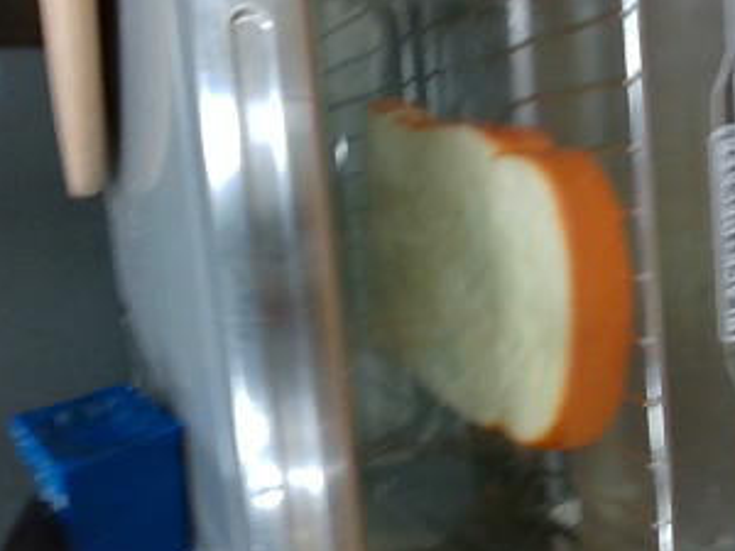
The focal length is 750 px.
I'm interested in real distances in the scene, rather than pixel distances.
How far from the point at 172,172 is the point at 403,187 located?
10.2cm

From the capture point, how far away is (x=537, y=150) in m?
0.222

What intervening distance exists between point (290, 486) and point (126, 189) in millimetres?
170

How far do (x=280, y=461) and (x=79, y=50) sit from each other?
16.3 centimetres

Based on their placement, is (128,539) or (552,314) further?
(128,539)

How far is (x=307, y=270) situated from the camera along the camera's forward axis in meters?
0.131

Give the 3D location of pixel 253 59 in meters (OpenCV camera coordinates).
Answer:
(-0.019, -0.037, 0.129)

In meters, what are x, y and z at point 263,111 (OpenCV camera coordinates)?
(-0.018, -0.028, 0.129)

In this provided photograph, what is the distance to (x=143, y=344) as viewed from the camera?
0.293 meters

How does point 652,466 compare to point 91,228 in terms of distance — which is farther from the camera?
point 91,228

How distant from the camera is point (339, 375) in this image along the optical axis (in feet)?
0.443

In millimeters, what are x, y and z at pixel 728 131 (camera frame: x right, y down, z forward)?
(109, -43, 224)

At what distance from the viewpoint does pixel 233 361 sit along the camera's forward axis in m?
0.134

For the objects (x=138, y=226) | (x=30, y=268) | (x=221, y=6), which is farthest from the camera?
(x=30, y=268)

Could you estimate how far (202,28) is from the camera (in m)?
0.129

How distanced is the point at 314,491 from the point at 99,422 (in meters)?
0.128

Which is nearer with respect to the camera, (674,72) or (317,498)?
(317,498)

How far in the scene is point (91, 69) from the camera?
9.51 inches

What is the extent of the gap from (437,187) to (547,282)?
0.204ft

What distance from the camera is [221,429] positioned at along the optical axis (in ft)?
0.636

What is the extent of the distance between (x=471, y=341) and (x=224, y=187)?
0.138 m

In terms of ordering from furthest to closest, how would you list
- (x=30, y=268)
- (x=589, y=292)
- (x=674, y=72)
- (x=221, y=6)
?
1. (x=30, y=268)
2. (x=674, y=72)
3. (x=589, y=292)
4. (x=221, y=6)

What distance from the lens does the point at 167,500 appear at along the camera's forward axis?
0.241 metres
